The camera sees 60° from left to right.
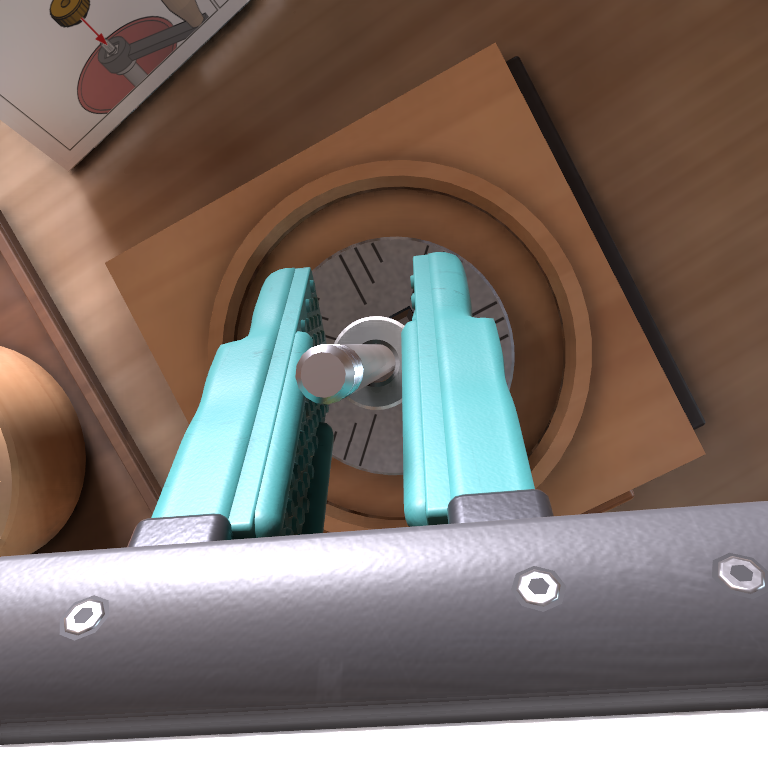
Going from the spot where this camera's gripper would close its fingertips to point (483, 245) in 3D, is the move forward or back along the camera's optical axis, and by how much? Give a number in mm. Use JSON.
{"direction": "forward", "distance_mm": 81}

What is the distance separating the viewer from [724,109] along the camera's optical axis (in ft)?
1.029

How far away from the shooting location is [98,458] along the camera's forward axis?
341 mm

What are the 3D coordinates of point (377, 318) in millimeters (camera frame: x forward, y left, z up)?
(155, 2, 15)

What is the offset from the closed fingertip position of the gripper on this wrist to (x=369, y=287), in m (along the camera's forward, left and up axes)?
(0.063, 0.001, 0.016)

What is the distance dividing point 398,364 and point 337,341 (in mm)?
15

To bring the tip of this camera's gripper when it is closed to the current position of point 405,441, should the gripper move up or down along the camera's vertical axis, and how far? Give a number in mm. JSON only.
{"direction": "down", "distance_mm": 24}

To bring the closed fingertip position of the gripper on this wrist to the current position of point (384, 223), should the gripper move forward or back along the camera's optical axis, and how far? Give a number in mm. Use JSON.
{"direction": "forward", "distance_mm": 83}

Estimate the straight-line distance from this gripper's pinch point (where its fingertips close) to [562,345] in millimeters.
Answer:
104

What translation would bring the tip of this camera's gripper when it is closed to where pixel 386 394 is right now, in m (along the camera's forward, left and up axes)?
(0.003, -0.004, -0.018)

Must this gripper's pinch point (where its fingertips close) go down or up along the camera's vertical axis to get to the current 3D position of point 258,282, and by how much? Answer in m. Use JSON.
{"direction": "up", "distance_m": 0.021}

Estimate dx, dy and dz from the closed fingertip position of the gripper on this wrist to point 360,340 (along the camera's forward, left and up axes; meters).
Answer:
(0.003, 0.002, -0.006)

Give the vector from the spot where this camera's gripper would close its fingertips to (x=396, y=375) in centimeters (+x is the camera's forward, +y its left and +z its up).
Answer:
(0.3, -0.6, -1.4)

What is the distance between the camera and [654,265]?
32.1 centimetres

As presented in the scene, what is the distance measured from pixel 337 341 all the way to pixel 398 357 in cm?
1.5

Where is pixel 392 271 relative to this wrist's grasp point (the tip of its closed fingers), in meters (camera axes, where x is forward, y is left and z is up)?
(0.062, -0.006, 0.021)

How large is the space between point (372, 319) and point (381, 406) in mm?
20

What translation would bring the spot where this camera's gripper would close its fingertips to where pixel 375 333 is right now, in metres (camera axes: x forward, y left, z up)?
(0.002, -0.001, -0.004)

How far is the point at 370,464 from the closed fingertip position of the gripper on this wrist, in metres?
0.079

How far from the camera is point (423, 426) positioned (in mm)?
97
